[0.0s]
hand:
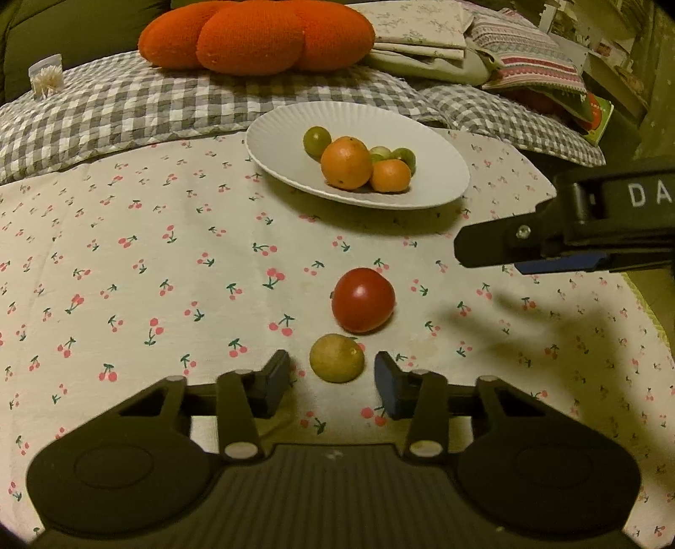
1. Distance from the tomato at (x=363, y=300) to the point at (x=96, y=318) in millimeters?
177 mm
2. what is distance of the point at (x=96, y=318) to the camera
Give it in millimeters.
167 mm
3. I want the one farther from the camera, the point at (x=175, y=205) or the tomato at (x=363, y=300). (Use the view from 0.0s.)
The point at (x=175, y=205)
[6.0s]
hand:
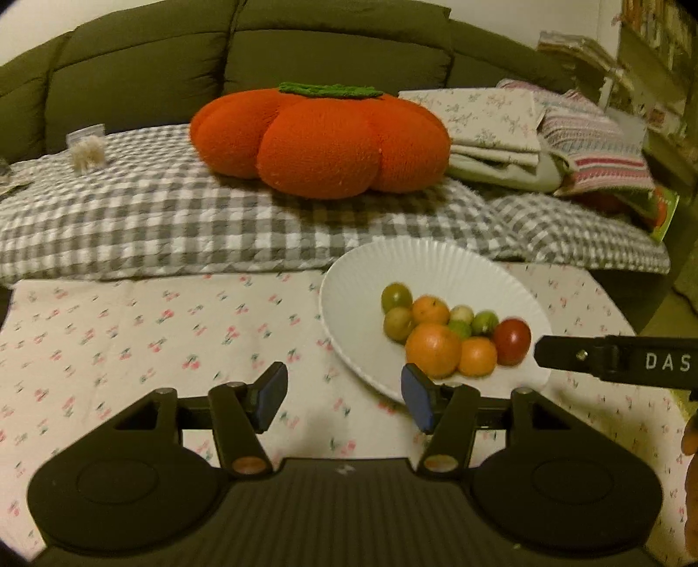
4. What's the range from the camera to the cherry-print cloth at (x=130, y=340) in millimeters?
246 mm
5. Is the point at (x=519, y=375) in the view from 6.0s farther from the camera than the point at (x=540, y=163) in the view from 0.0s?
No
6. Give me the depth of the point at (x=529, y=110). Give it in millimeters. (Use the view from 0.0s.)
522 mm
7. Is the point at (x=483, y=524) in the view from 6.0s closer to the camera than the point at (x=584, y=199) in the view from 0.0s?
Yes
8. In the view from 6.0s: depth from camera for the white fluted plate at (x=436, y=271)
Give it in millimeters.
334 mm
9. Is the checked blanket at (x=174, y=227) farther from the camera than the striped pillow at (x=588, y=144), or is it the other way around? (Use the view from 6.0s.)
The striped pillow
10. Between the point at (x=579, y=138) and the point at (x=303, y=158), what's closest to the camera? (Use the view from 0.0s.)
The point at (x=303, y=158)
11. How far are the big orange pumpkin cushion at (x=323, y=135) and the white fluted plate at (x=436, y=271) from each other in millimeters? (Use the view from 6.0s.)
183 mm
